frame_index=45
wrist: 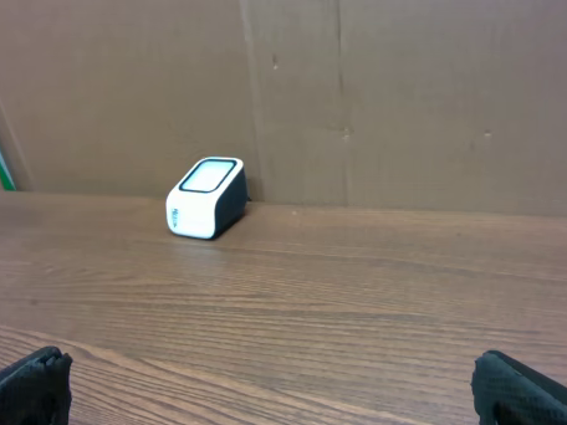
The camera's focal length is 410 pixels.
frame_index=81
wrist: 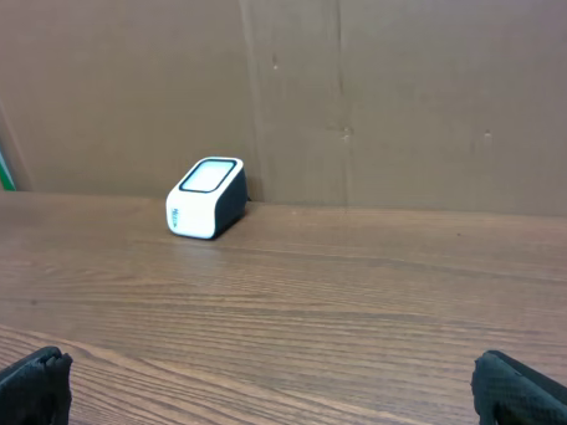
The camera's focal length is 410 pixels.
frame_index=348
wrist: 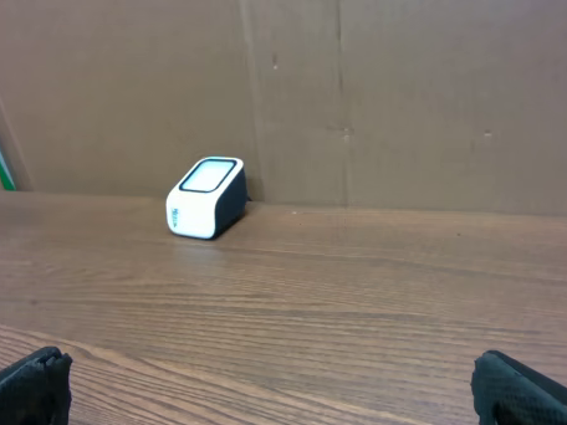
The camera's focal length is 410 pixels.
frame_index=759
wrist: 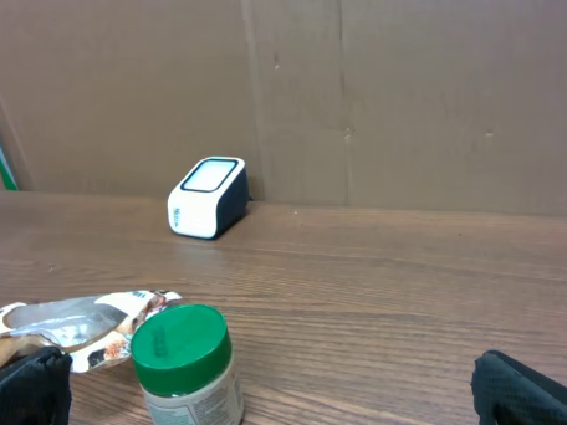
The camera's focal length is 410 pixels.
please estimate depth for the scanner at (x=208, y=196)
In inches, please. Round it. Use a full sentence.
The distance from the camera to the scanner at (x=208, y=196) is 23 in.
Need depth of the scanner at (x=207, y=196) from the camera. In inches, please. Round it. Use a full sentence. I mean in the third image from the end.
The scanner at (x=207, y=196) has a depth from the camera of 23 in.
